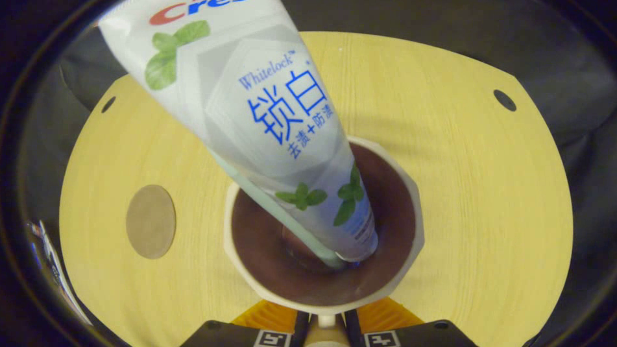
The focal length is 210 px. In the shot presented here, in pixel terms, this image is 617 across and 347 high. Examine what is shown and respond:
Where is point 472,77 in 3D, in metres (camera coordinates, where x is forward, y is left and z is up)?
(0.238, -0.275, 0.200)

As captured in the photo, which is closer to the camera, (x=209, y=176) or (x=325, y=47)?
(x=209, y=176)

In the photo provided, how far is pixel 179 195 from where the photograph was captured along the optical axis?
0.199 metres

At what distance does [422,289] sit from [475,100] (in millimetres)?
300

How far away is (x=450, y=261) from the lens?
0.150m

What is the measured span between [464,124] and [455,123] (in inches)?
0.62

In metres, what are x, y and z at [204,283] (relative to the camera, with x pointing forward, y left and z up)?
(0.162, 0.109, -0.121)

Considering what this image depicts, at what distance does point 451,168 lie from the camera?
18.4 cm

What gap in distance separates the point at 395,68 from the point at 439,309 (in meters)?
0.349

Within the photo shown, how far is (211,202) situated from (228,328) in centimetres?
15.2

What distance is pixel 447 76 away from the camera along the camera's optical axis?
238mm

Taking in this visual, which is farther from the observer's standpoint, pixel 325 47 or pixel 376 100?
pixel 325 47

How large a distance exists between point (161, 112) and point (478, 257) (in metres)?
0.479

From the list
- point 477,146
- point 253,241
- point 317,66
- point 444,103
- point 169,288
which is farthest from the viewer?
point 317,66

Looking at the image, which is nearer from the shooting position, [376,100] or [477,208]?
[477,208]

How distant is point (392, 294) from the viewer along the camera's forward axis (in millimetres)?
146

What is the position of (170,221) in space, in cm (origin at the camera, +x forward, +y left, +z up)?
(18.9, 15.5, -5.6)

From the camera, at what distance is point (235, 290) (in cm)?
15.9

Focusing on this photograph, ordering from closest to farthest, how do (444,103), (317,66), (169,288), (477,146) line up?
(169,288), (477,146), (444,103), (317,66)

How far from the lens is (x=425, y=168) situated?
7.40 inches

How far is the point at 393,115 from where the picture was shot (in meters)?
0.215

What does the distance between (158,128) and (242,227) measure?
273 millimetres

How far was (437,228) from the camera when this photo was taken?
6.47 inches
